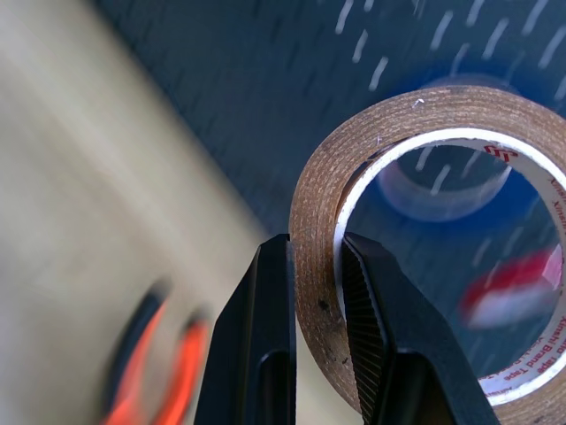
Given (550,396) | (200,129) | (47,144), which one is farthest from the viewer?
(200,129)

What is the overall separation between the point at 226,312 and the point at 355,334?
31 mm

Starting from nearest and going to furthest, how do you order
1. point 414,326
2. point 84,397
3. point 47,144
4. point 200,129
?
point 414,326 < point 84,397 < point 47,144 < point 200,129

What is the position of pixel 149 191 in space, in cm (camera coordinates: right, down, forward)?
(-10.7, -1.7, 28.8)

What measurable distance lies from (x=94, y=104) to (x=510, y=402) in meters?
0.316

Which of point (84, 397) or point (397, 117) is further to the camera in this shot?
point (84, 397)

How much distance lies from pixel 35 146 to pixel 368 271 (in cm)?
24.8

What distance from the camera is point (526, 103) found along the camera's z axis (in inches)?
3.82

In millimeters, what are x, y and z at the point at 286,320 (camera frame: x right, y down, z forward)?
(2, 19, 62)

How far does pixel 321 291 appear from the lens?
3.75 inches

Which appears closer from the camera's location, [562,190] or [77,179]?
[562,190]

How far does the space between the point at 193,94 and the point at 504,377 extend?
0.919 feet

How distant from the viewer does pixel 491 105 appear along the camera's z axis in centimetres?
9.7

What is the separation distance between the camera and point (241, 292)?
7.3cm

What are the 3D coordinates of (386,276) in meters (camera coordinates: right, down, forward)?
(0.022, 0.013, 0.072)

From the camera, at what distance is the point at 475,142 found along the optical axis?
99mm

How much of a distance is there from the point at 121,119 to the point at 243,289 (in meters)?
0.271

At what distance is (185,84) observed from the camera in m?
0.294

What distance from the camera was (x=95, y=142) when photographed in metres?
0.270

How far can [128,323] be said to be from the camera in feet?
0.744

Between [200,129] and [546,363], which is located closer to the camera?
[546,363]

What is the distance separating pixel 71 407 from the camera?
183 mm
